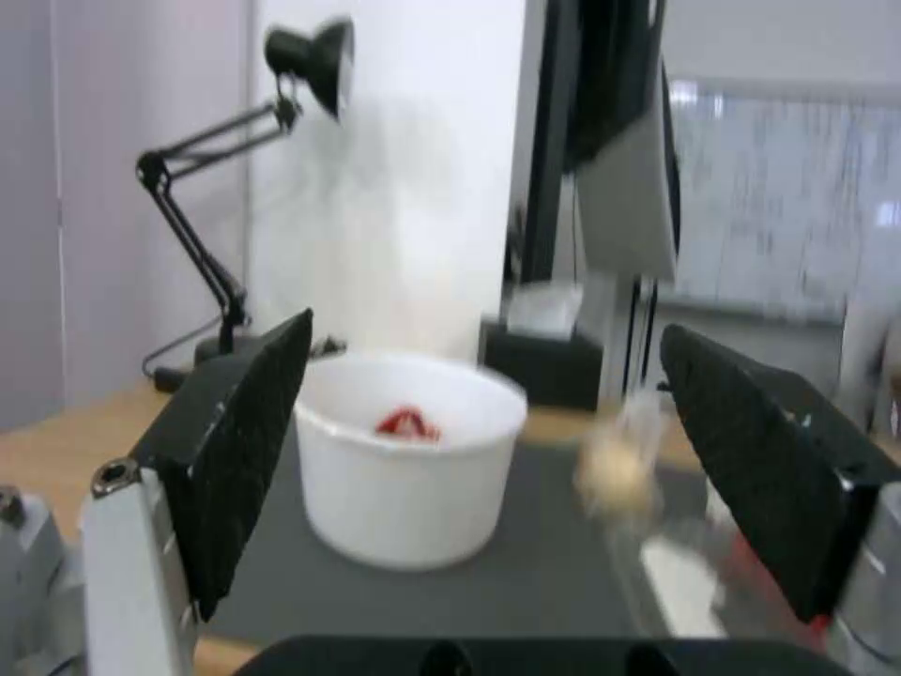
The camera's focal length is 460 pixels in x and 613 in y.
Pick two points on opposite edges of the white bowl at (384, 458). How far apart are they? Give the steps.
Physical size ≈ 17.8 cm
Edges: (299, 444), (506, 478)
Apparent size = √((506 − 299)² + (478 − 444)²) = 210 px
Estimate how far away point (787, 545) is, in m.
0.084
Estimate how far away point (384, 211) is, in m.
0.933
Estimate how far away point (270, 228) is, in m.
0.976
